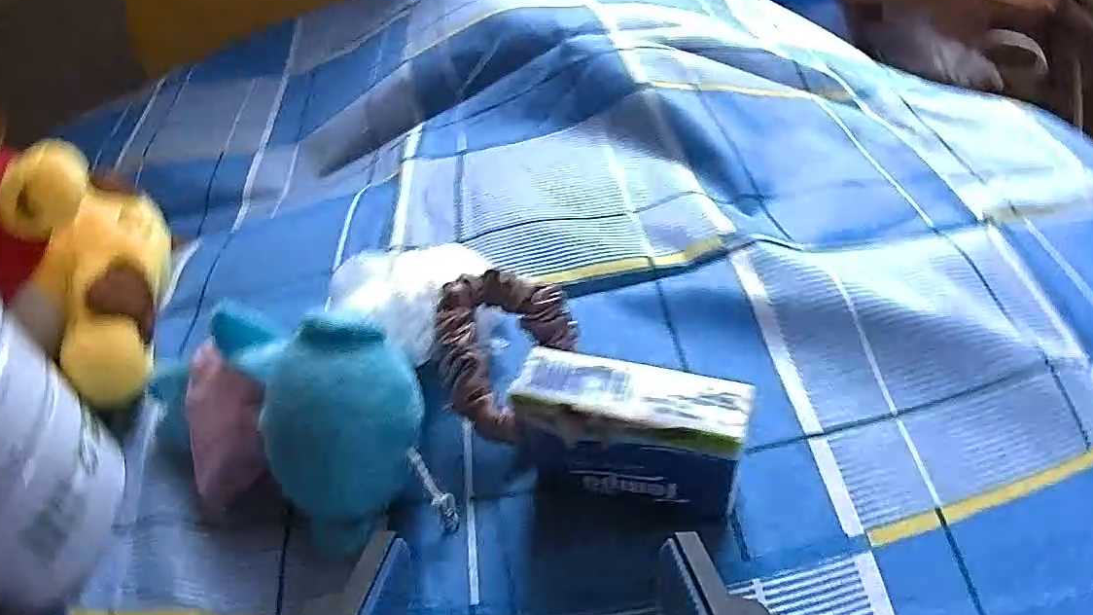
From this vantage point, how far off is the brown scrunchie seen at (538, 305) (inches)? 8.9in
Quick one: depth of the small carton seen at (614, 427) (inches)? 6.9in
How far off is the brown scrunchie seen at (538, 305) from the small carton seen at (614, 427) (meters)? 0.069m
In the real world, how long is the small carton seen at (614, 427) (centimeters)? 7.0cm
